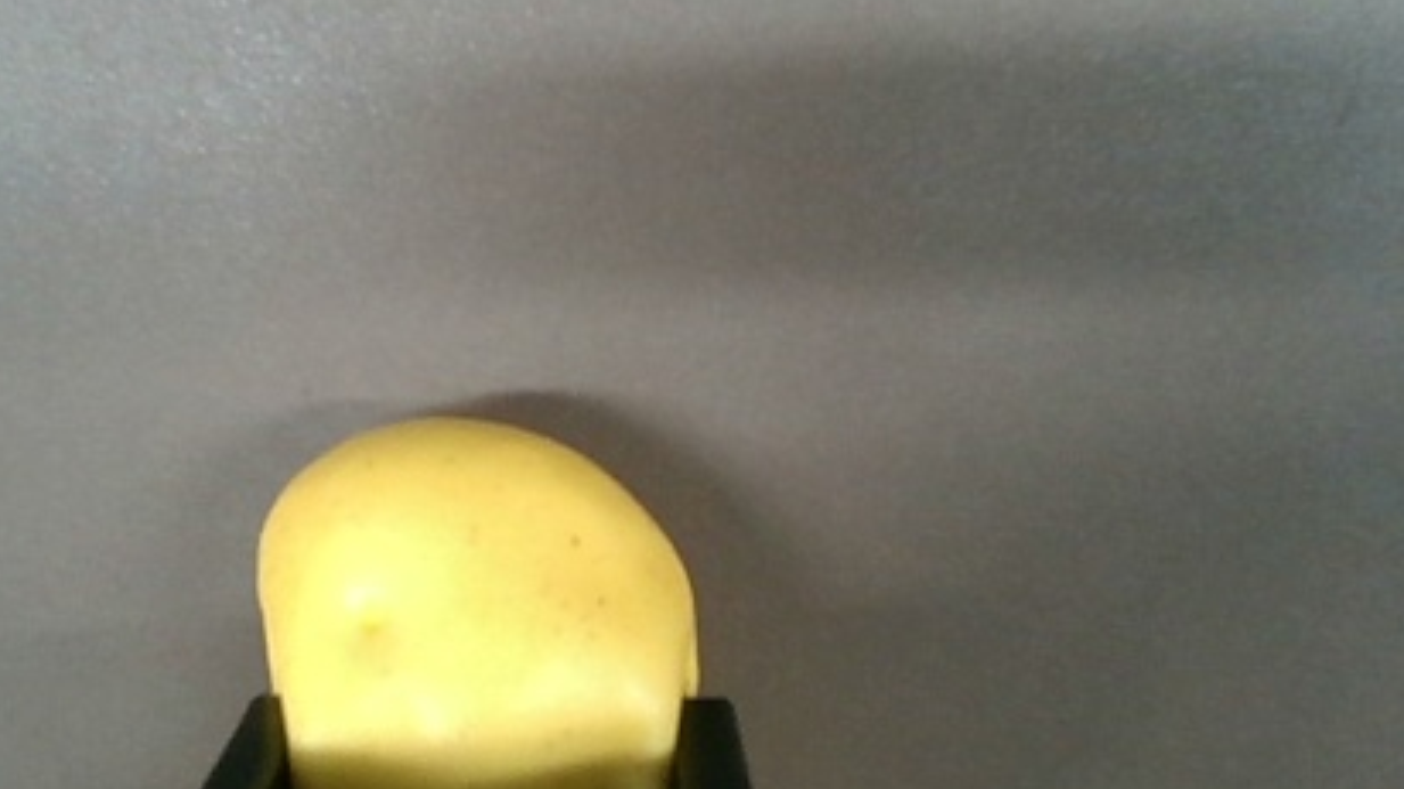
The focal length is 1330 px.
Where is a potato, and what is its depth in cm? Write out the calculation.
Pixel: (473, 674)
Edges: (292, 775), (671, 775)
Apparent size = 671 - 292 = 379 px
Real size: about 4.1 cm
Distance = focal length * real size / apparent size = 1330 * 4.1 / 379 = 14.4 cm
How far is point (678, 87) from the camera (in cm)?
16.9
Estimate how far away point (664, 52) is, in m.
0.169
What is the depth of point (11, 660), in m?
0.189
